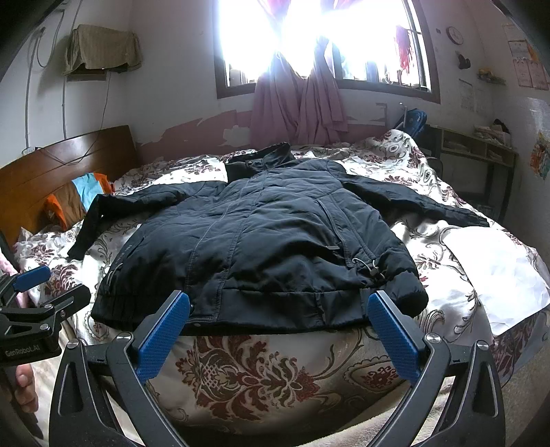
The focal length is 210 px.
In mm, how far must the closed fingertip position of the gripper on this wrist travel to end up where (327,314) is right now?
84

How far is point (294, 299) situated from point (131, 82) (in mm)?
2216

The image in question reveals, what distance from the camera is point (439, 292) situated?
0.217 m

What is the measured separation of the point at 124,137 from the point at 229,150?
0.985 metres

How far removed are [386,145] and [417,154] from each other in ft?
0.941

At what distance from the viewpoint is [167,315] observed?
86mm

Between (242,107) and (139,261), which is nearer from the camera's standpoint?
(139,261)

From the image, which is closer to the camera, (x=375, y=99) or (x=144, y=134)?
(x=375, y=99)

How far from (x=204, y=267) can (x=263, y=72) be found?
155.5 centimetres

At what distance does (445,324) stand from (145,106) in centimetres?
217.3

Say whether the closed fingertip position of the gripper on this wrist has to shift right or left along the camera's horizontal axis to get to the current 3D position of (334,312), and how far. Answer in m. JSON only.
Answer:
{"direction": "right", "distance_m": 0.055}

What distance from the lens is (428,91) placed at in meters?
1.099

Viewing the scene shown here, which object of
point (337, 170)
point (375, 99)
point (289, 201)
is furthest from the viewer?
point (375, 99)

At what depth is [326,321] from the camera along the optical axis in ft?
0.593

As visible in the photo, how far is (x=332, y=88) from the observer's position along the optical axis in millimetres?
1208

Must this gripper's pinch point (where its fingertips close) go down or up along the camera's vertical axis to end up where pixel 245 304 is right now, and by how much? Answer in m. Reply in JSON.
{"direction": "down", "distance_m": 0.032}

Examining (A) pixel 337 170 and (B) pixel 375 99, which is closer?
(A) pixel 337 170

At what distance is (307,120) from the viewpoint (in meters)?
1.326

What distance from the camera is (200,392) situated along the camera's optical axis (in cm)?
18.2

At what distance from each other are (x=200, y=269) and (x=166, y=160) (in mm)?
1773

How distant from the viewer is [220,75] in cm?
125.4

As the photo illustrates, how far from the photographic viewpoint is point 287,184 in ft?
1.622

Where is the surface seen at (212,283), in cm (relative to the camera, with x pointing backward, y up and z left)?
(-21.2, -5.4, 6.6)

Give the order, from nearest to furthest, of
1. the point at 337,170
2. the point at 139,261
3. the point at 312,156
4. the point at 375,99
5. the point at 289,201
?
1. the point at 139,261
2. the point at 289,201
3. the point at 337,170
4. the point at 312,156
5. the point at 375,99

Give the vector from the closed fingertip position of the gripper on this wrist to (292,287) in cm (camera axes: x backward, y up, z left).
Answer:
(-7.7, -1.9, -1.6)

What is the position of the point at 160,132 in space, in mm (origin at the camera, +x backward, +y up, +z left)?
(-1489, 863, 998)

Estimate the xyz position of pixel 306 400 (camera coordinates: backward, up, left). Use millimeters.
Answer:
(-166, -173, -32)
